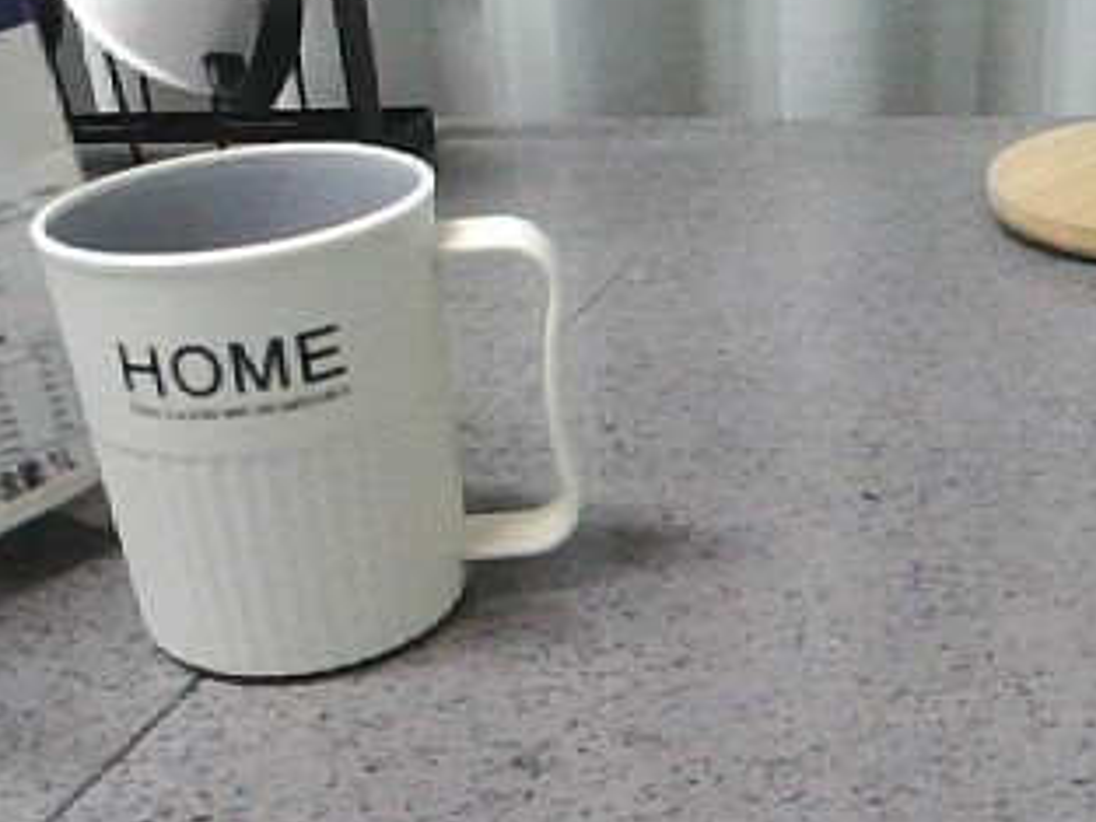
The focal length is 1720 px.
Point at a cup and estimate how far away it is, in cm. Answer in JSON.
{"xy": [250, 288], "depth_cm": 32.3}
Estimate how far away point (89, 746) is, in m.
0.359
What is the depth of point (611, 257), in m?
0.606
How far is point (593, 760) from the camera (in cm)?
33.7
